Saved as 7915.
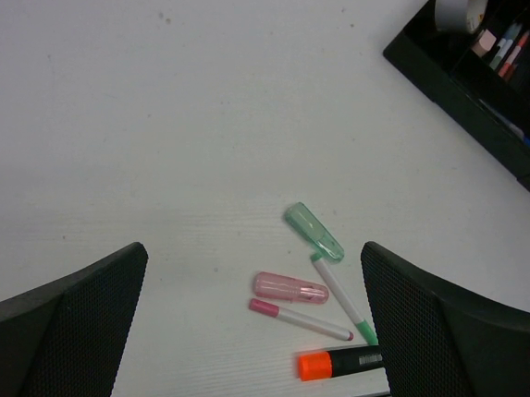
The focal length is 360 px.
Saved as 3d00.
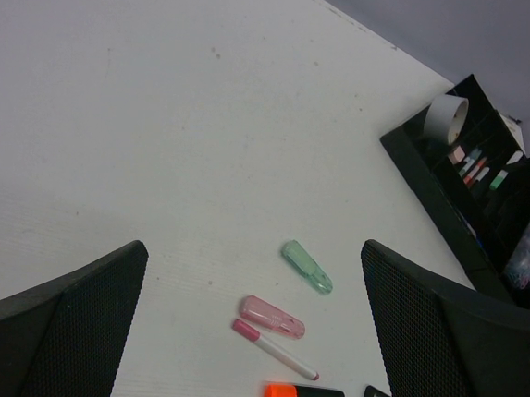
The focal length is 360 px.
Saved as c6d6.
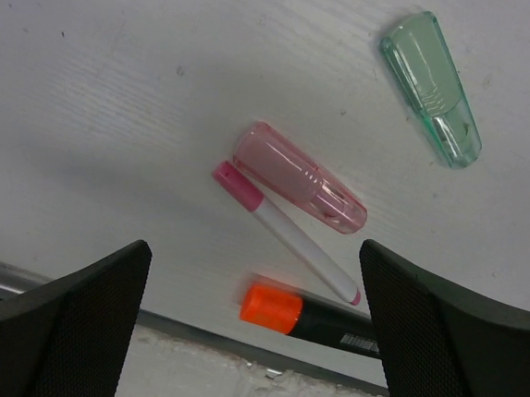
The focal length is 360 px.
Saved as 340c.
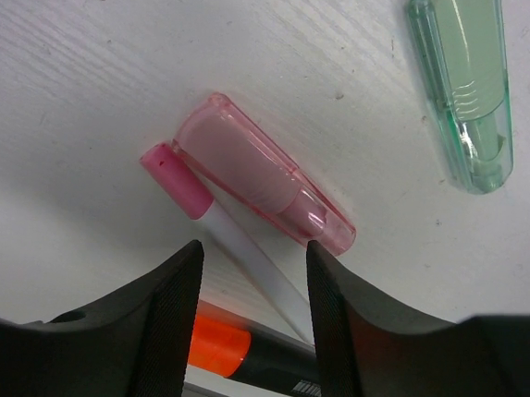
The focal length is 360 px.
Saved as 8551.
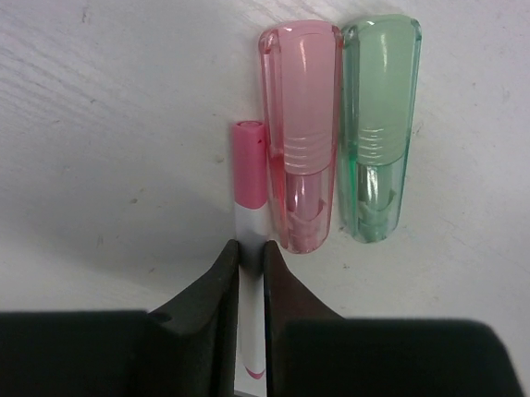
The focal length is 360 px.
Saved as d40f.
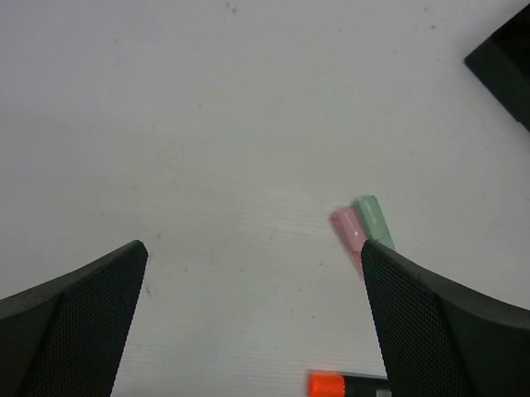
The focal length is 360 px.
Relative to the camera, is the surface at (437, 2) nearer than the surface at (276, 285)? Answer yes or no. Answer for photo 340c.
Yes

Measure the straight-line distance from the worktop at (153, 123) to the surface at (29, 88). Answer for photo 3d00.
About 4.9 inches

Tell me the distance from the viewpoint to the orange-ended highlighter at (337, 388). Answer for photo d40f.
About 13.6 inches

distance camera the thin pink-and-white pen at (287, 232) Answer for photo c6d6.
About 8.3 inches

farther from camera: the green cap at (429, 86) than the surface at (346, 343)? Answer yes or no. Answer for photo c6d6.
No

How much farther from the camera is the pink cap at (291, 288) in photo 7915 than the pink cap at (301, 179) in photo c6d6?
7.8 inches

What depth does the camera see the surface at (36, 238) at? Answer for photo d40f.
About 14.1 inches

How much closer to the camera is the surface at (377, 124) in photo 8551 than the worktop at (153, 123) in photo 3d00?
11.6 inches

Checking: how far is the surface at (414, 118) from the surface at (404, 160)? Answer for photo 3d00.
About 2.9 inches

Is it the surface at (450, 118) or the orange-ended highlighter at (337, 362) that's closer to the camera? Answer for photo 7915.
The orange-ended highlighter at (337, 362)

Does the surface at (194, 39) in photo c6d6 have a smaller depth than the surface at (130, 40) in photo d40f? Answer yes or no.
Yes

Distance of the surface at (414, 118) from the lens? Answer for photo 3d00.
About 23.9 inches

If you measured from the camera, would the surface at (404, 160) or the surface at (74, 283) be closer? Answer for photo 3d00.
The surface at (74, 283)

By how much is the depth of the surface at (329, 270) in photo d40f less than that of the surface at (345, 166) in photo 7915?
2.9 inches

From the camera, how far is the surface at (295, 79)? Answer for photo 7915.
About 18.7 inches

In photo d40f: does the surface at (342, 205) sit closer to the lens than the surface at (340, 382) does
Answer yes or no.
No

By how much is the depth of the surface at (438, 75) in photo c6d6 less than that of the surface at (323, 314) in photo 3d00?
10.5 inches

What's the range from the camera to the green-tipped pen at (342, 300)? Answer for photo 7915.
About 16.0 inches

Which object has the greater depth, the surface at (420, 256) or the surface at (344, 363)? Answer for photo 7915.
The surface at (420, 256)

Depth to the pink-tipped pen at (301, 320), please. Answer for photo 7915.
About 15.2 inches

